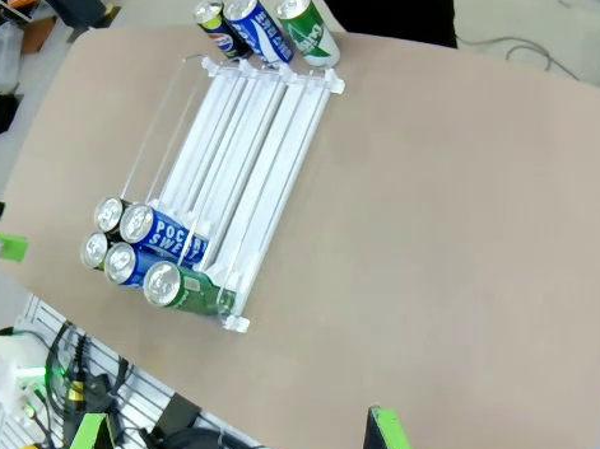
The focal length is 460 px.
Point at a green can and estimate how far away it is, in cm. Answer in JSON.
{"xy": [170, 285], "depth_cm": 51.3}
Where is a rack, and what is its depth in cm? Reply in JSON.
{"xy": [227, 186], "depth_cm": 66.8}
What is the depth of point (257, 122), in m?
0.66
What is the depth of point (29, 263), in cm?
87.3
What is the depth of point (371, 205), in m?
0.57
